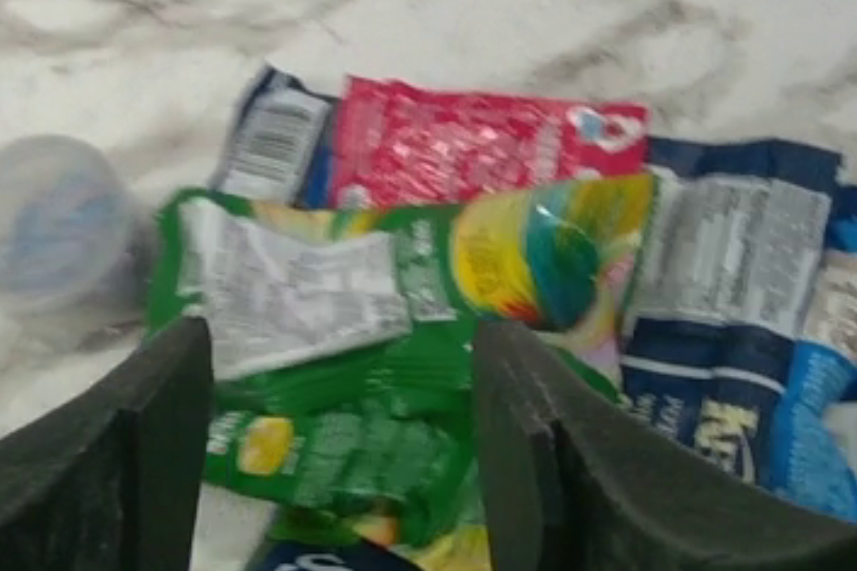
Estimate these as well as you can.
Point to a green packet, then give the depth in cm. (x=333, y=336), 26.4 centimeters
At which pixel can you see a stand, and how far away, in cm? I'd need a view that shows the stand, and this one doesn't.
